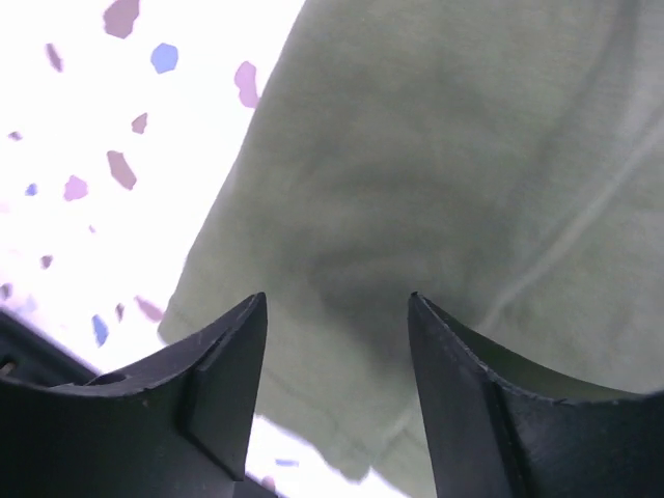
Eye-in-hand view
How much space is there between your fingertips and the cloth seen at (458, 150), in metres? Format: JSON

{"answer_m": 0.070}

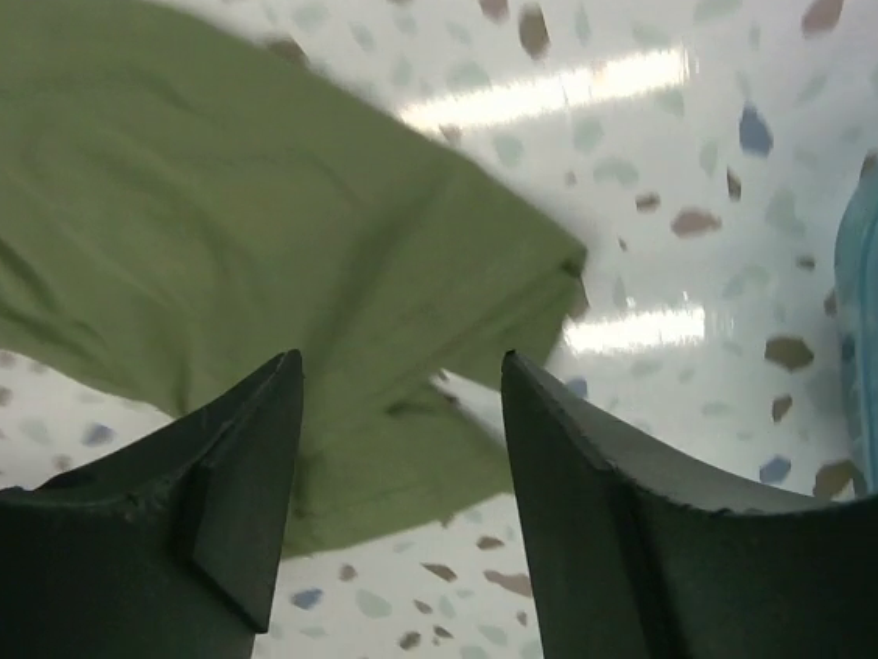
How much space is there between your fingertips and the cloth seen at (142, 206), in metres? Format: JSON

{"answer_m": 0.211}

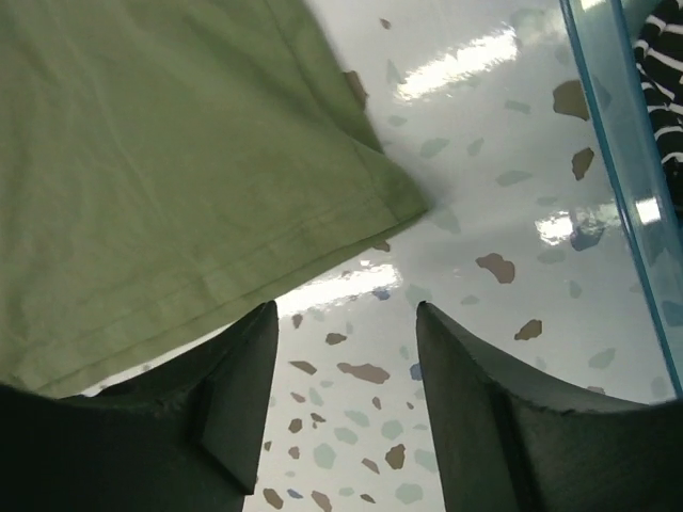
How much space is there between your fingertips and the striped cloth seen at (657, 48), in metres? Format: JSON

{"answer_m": 0.140}

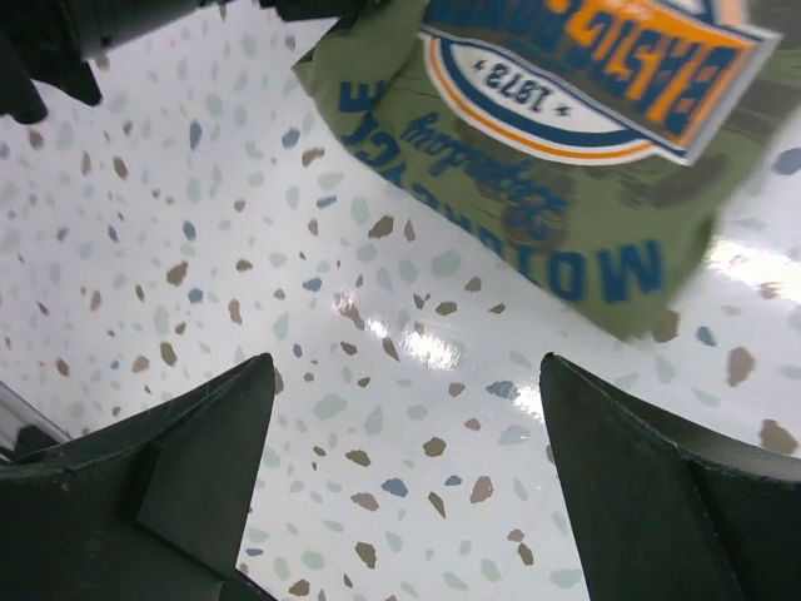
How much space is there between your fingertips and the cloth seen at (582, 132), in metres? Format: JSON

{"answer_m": 0.173}

